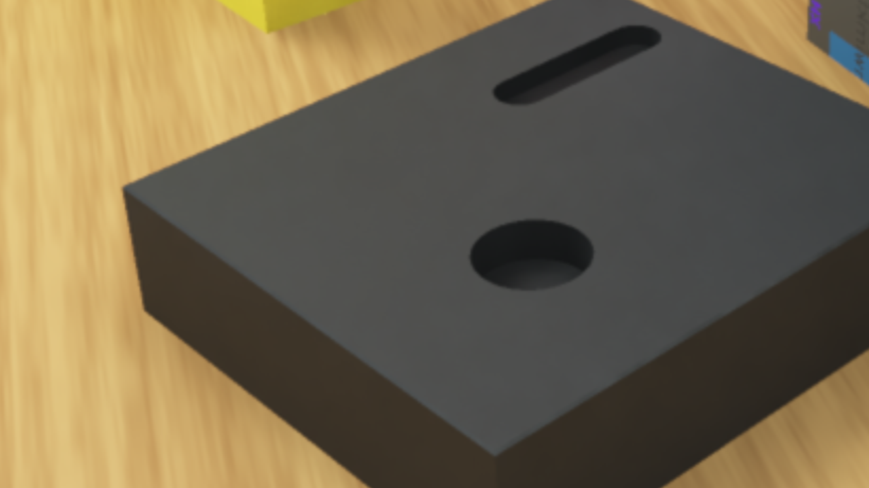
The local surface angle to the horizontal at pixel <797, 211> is 0 degrees.
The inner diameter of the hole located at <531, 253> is 2.0 centimetres.
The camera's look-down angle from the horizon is 34 degrees.
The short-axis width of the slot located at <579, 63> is 1.0 centimetres.
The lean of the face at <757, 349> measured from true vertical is 0 degrees.
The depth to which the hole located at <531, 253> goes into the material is 0.8 centimetres.
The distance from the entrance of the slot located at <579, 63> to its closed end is 0.4 centimetres.
